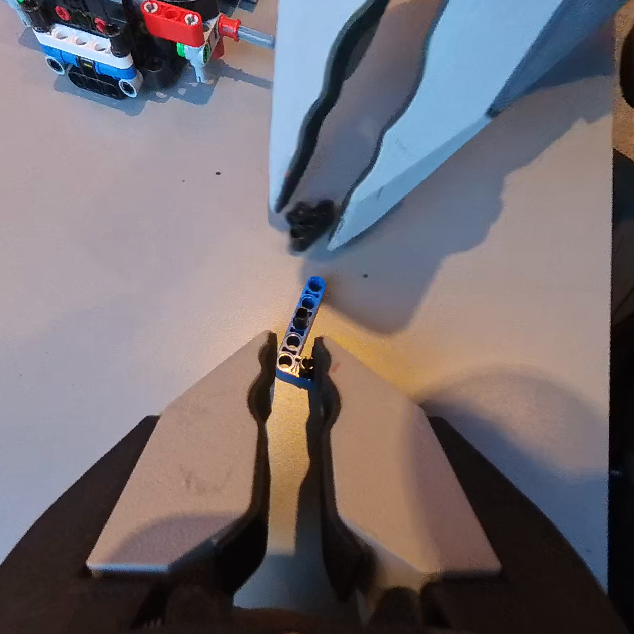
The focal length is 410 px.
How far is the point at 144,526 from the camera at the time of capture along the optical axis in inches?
2.51

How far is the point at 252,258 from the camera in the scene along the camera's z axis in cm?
16.7

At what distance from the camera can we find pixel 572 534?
13.9 cm

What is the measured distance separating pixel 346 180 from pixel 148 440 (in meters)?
0.141

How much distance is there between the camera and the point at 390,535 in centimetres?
6.5

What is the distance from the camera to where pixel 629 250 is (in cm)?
30.7

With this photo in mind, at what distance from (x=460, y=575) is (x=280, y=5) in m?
0.150

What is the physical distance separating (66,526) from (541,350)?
6.61 inches

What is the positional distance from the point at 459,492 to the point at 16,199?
19.0 centimetres

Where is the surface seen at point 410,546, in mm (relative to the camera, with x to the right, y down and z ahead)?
(15, 38, 63)

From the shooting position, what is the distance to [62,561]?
2.26 inches

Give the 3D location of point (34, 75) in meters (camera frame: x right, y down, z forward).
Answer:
(-0.123, -0.101, 0.188)

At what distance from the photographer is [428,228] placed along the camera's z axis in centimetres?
18.1

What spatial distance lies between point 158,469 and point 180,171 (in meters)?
0.138

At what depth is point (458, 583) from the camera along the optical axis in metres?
0.058

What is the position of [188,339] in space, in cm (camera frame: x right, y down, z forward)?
(-4.9, 1.0, 15.1)

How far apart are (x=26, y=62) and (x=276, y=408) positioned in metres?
0.187

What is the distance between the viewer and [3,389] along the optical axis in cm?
13.6
